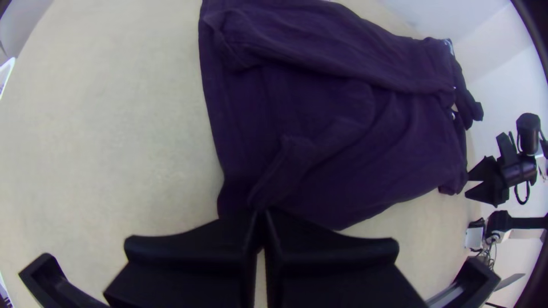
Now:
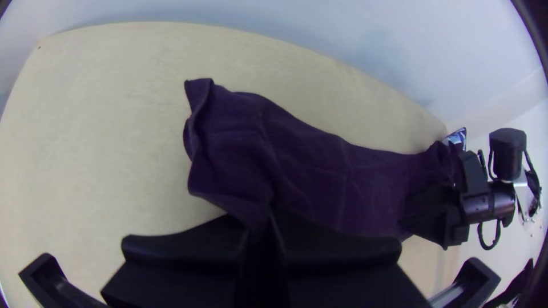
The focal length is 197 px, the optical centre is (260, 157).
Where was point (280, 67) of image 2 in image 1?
out of view
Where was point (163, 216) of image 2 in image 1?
[195, 13]
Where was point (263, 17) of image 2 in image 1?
out of view
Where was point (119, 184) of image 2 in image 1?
[159, 5]
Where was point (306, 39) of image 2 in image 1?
out of view
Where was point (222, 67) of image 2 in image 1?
out of view
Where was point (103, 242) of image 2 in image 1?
[134, 36]
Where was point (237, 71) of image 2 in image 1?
out of view
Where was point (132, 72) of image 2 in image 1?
out of view
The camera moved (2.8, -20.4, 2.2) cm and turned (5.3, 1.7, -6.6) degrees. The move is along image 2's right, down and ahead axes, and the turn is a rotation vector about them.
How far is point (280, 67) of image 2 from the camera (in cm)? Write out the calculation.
Same point in image 1: out of view, so can't triangulate
Depth ≈ 25.2 cm
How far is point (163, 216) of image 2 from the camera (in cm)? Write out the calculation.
Same point in image 1: (195, 13)
Lens distortion: too large to triangulate
Depth ≈ 15.7 cm
